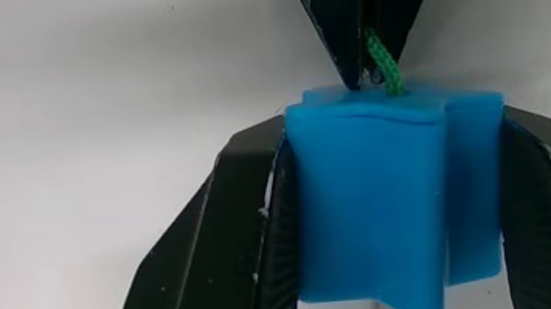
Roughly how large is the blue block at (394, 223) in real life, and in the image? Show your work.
Physical size: about 2.8 cm
Edge pixels: (394, 98), (394, 308)
Size in the image = 308 - 98 = 210 px
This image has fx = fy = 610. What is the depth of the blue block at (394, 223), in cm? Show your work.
Depth = focal length * physical size / size in the image = 610 * 2.8 / 210 = 8.1 cm
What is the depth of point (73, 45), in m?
0.105
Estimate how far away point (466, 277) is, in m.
0.088
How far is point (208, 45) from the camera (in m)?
0.105
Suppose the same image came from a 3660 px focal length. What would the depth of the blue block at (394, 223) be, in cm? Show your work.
Depth = focal length * physical size / size in the image = 3660 * 2.8 / 210 = 48.8 cm
